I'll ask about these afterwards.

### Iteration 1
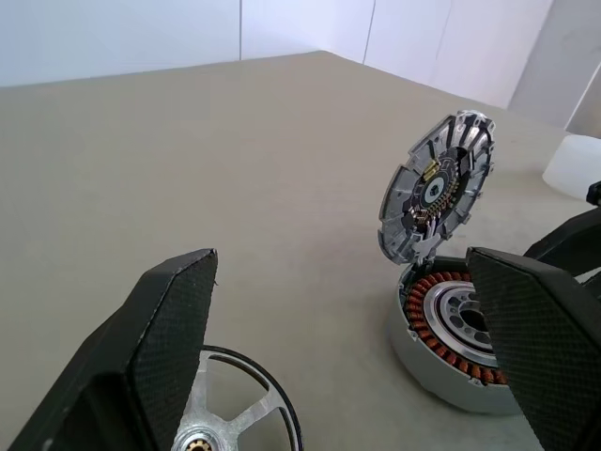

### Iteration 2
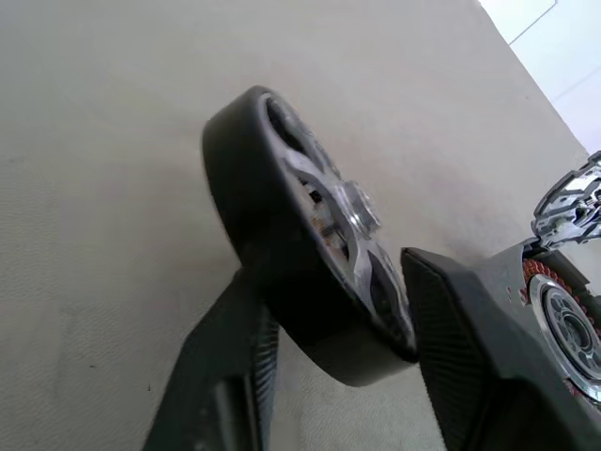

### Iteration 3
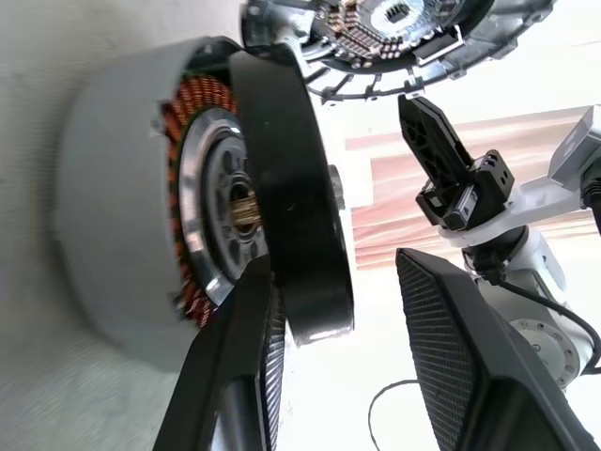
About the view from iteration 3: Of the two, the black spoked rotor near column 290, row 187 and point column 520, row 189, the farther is point column 520, row 189.
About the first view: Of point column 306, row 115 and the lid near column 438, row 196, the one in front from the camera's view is the lid near column 438, row 196.
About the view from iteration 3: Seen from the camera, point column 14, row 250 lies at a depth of 2.6 inches.
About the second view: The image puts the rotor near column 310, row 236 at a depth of 2.7 inches.
